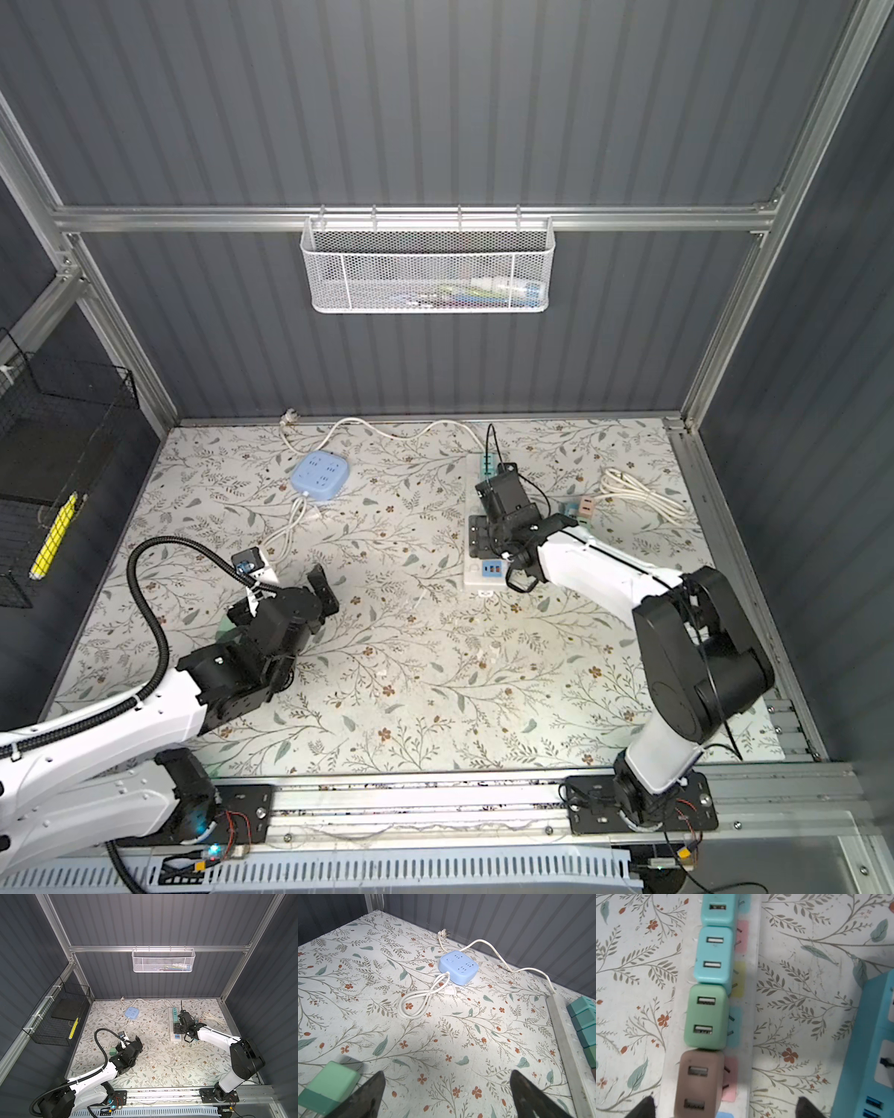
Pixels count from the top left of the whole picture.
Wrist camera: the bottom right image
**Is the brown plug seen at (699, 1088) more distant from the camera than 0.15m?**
no

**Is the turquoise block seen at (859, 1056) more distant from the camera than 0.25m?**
no

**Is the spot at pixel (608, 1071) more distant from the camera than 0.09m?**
yes

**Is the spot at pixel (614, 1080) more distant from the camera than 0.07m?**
yes

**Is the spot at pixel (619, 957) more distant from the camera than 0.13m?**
yes

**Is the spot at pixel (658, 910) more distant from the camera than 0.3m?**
no

